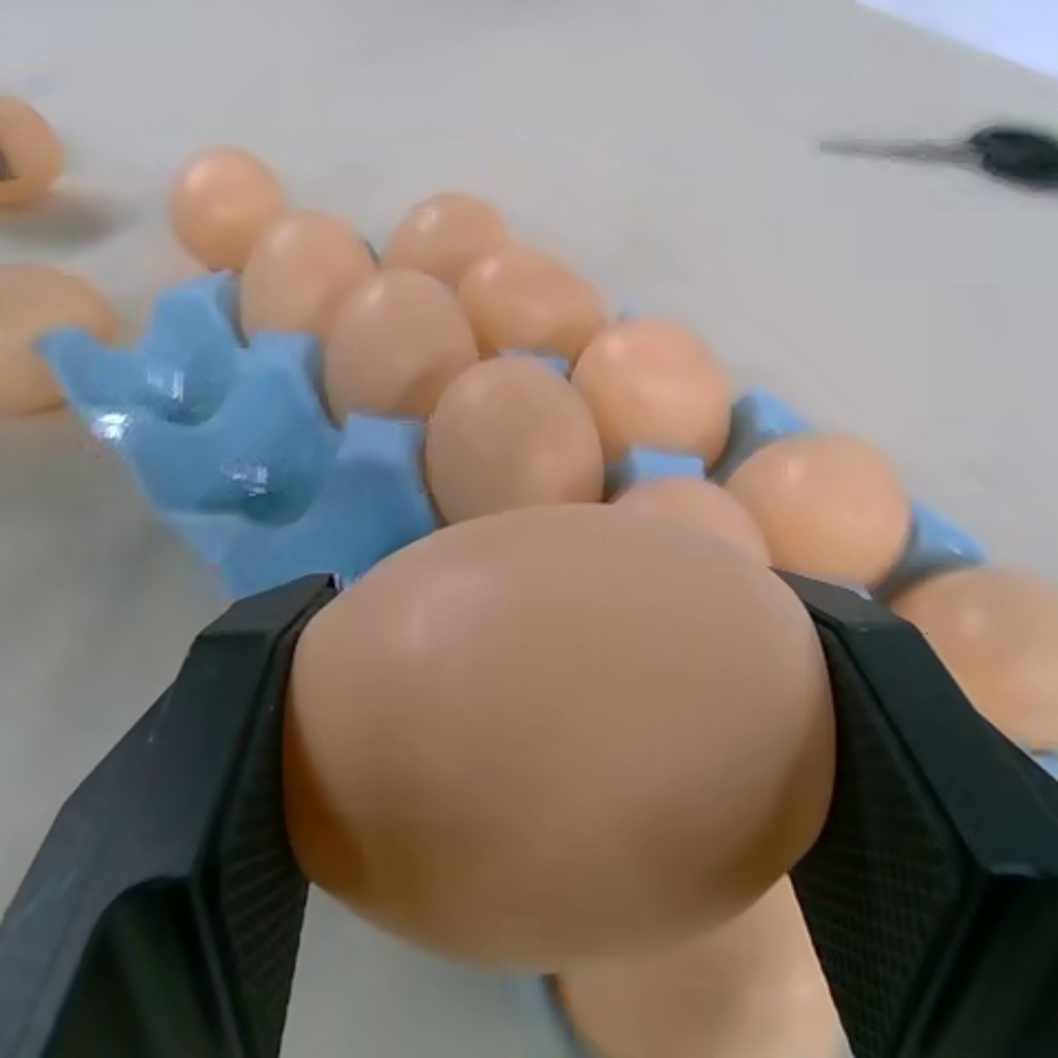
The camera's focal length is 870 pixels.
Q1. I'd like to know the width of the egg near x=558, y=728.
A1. Roughly 4.7 centimetres.

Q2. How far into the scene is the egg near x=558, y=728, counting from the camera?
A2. Roughly 6.8 centimetres.

